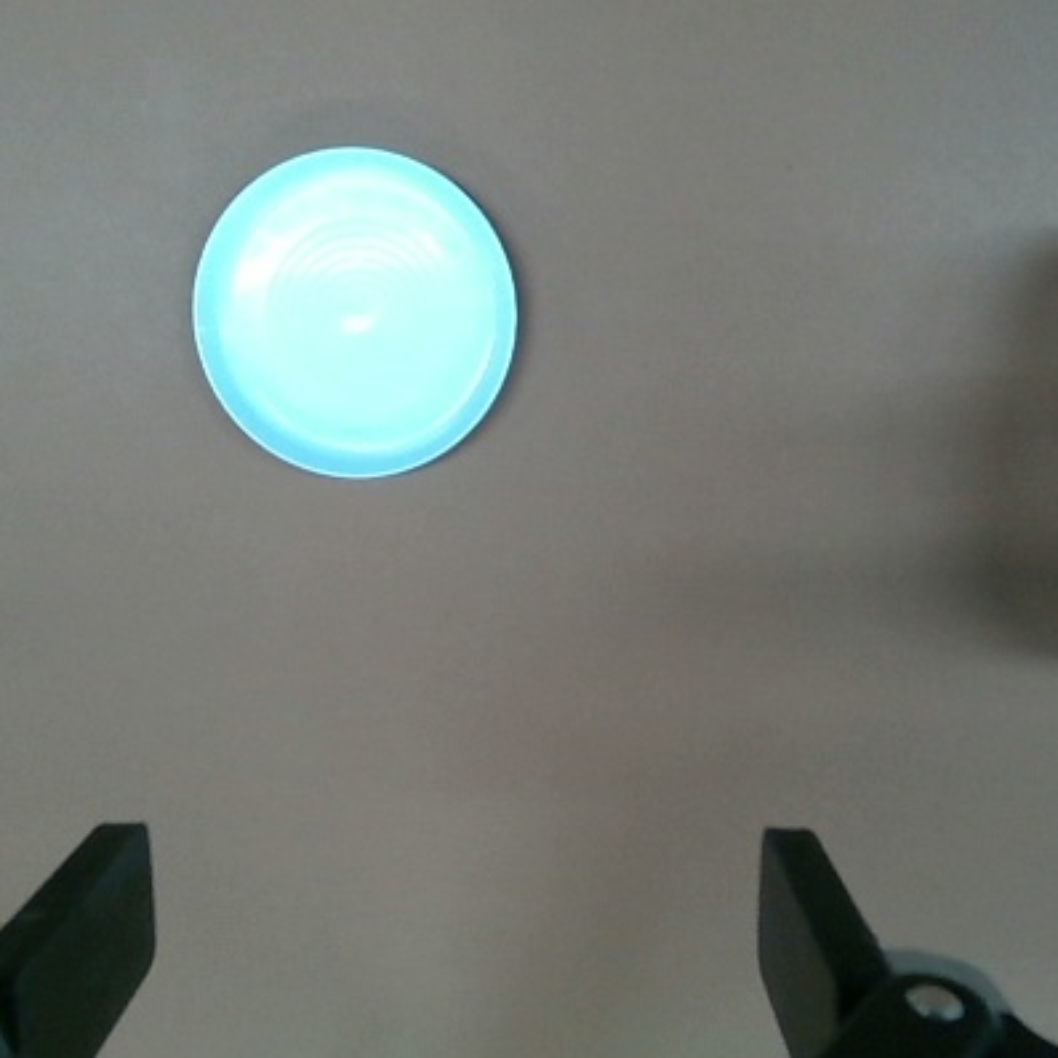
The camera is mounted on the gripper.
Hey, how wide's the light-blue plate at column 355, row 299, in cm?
18 cm.

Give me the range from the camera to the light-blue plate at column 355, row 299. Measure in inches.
23 in.

